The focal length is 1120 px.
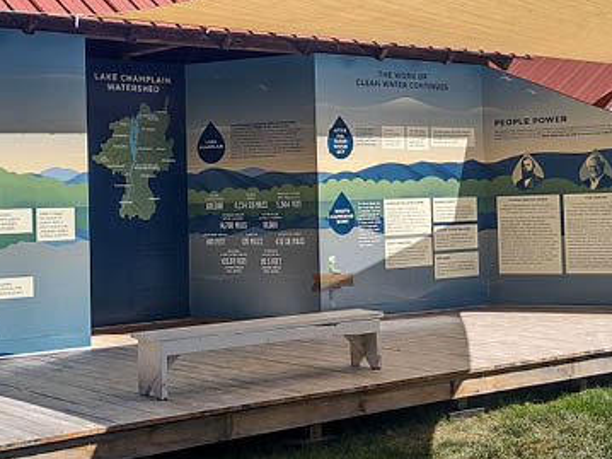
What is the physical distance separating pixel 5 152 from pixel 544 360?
4231 millimetres

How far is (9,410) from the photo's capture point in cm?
635

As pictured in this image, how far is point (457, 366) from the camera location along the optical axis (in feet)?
25.7

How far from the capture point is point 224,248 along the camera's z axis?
1085 centimetres

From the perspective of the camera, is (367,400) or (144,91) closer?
(367,400)

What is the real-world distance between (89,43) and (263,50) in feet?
5.22

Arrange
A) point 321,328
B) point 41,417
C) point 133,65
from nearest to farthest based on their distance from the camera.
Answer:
point 41,417, point 321,328, point 133,65

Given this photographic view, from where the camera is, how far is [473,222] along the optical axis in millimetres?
11733

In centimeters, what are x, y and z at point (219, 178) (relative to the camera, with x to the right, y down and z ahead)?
(-85, -50, 1084)

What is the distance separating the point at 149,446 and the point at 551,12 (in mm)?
4060

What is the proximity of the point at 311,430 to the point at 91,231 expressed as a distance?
401cm

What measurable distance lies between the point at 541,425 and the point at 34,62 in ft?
14.8

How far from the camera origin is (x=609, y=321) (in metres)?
10.2

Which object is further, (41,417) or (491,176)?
(491,176)

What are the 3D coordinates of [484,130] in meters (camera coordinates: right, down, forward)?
(1.86, -1.04, 11.83)

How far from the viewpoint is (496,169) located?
11774mm

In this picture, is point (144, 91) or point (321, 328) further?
point (144, 91)

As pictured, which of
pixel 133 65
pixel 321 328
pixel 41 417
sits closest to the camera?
pixel 41 417

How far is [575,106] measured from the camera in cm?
1126

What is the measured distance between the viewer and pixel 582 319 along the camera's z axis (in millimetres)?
10376

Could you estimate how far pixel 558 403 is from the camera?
8.11 meters

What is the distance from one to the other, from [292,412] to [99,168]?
4300 mm

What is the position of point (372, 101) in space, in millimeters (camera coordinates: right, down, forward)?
(634, -1230, 10762)
